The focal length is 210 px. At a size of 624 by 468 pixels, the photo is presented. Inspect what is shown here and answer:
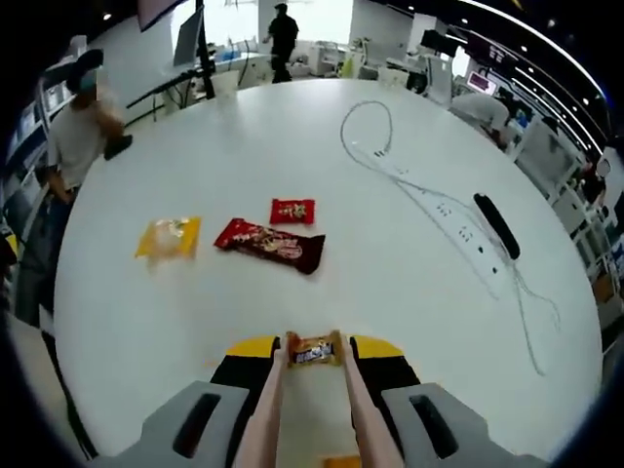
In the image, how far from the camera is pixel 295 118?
0.339 meters

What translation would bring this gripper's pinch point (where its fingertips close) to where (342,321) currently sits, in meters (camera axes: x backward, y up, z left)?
(-0.024, -0.006, -0.010)

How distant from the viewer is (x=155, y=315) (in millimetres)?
137

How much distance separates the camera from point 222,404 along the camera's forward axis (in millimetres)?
44

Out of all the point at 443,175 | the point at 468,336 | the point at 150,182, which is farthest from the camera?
the point at 443,175

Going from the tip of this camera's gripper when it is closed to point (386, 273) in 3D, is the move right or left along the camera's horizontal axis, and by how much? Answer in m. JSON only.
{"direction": "right", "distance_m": 0.053}

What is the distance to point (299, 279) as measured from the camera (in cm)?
16.9

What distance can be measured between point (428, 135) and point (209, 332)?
50.7cm

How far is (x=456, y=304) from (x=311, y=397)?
155 millimetres

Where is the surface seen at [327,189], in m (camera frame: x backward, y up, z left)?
(-0.230, 0.059, -0.013)

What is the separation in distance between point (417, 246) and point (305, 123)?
0.930 ft

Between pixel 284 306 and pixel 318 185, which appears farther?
pixel 318 185

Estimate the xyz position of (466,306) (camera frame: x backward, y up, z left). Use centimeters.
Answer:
(-15.9, -6.5, -15.1)

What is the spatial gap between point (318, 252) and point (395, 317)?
0.279ft

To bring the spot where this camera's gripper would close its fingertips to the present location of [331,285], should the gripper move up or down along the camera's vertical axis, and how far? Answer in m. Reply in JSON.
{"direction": "up", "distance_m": 0.019}

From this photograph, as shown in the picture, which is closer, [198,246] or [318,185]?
[198,246]

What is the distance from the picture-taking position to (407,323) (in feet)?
0.497

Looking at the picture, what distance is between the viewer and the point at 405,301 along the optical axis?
0.162 meters

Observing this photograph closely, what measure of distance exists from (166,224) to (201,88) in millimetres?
3966

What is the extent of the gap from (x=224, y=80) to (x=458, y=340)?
24.65 inches

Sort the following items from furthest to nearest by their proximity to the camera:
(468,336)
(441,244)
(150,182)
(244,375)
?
(150,182), (441,244), (468,336), (244,375)

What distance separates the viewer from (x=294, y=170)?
24.7cm

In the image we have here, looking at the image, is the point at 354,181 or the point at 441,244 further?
the point at 354,181

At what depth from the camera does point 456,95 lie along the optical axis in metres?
0.998

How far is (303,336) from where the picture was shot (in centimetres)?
14.3

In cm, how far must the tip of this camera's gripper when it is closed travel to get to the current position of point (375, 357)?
5.1

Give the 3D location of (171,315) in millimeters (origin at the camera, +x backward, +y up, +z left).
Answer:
(-140, -64, 126)
